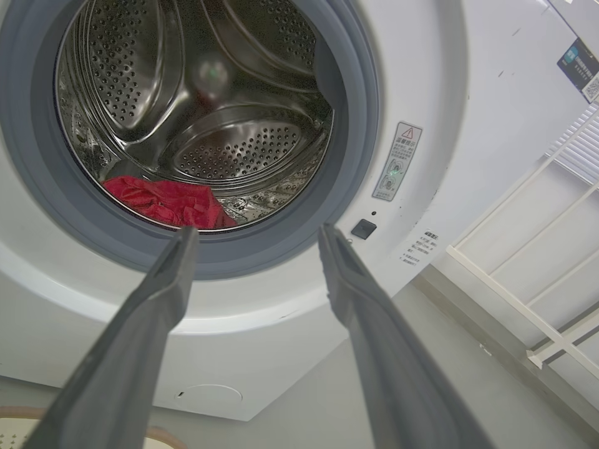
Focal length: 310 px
Prompt: Give me the range from the camera to the surface at (223, 364). Reply in plain English.
Response: The distance between the lens and the surface at (223, 364) is 45.1 cm.

Prompt: Please compare the surface at (165, 146) and the surface at (1, 56) and say which is nearer to the camera. Reply in plain English.
Response: Of the two, the surface at (165, 146) and the surface at (1, 56), the one nearest the camera is the surface at (1, 56).

Prompt: The surface at (316, 322) is how far from the camera? Reply in plain English.
Response: By my estimate, the surface at (316, 322) is 42.3 cm from the camera.

Prompt: I'm wondering how far the surface at (165, 146) is from the surface at (316, 322). Reply in plain English.
Response: The vector from the surface at (316, 322) to the surface at (165, 146) has a length of 49.1 cm.

Prompt: Is distance camera to the surface at (116, 123) smaller than 31 cm?
Response: no

Prompt: For the surface at (219, 284) and the surface at (254, 147), whose distance to the camera is larger? Reply in plain English.
Response: In terms of distance to the camera, between the surface at (219, 284) and the surface at (254, 147) the larger belongs to the surface at (254, 147).

